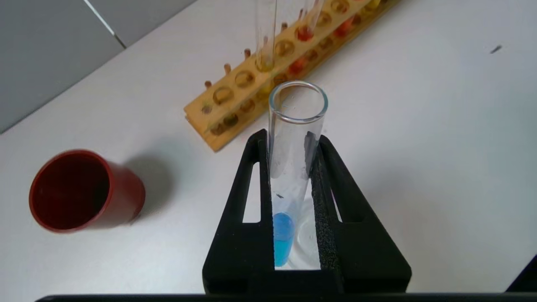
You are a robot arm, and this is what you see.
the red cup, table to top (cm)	9.1
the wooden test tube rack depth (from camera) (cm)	29.0
